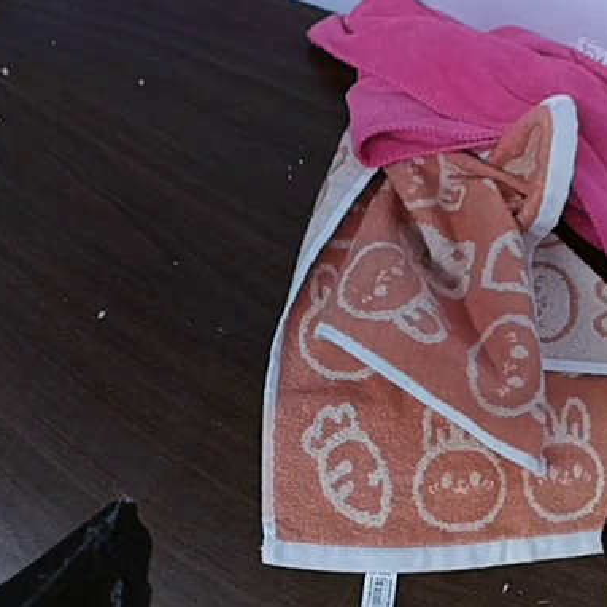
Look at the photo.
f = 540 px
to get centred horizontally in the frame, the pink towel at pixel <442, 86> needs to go left.
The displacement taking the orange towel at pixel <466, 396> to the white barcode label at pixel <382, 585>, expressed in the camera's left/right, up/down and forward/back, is 3.7 centimeters to the left, 10.0 centimeters down and 0.2 centimeters back.
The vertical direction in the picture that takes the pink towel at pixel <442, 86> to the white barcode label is down.
